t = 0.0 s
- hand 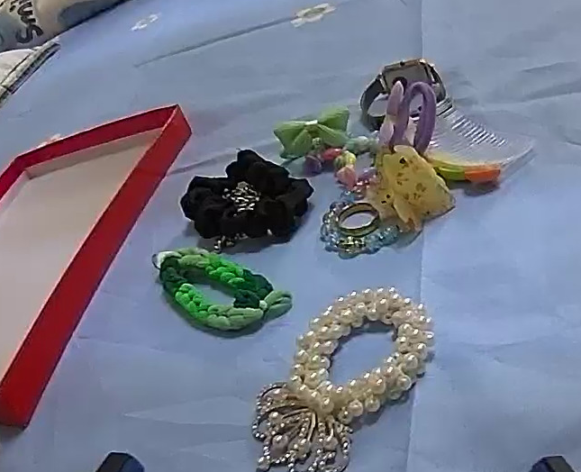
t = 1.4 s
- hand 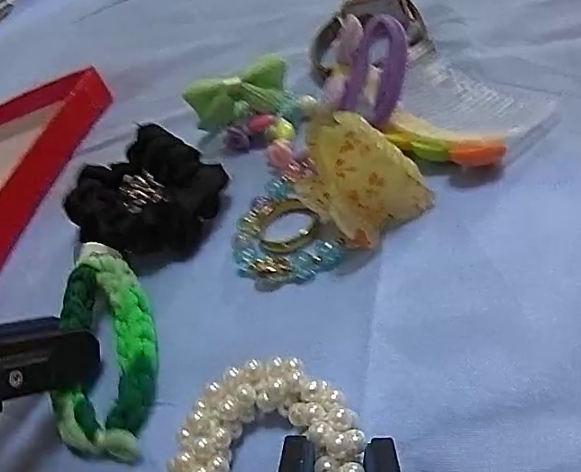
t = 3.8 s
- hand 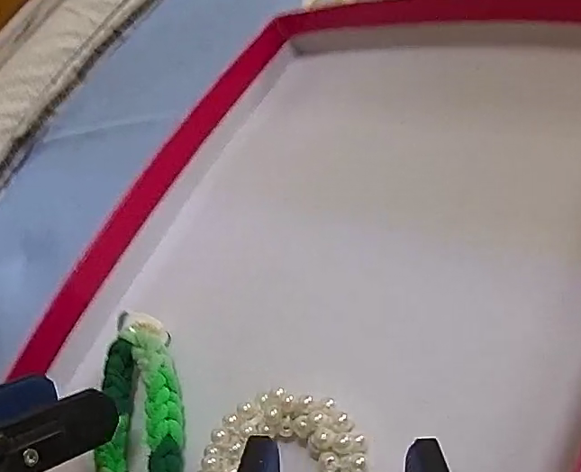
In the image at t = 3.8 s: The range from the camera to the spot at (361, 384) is 16.1 cm.
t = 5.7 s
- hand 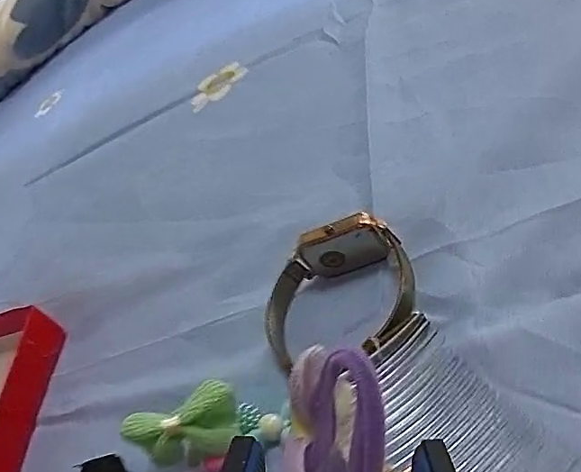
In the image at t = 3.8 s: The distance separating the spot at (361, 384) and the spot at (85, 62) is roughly 47.1 cm.
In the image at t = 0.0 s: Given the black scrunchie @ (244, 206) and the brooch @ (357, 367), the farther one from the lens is the black scrunchie.
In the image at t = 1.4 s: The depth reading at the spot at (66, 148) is 31.2 cm.
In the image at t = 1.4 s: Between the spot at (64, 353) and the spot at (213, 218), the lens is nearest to the spot at (64, 353).
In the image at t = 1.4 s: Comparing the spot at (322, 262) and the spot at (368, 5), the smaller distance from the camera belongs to the spot at (322, 262).
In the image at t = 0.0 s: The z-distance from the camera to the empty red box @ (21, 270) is 39.5 cm.
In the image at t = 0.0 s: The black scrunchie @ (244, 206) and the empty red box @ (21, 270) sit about 20.4 cm from each other.
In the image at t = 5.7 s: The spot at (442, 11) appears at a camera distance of 30.5 cm.
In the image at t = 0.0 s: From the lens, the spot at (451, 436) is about 17.7 cm away.
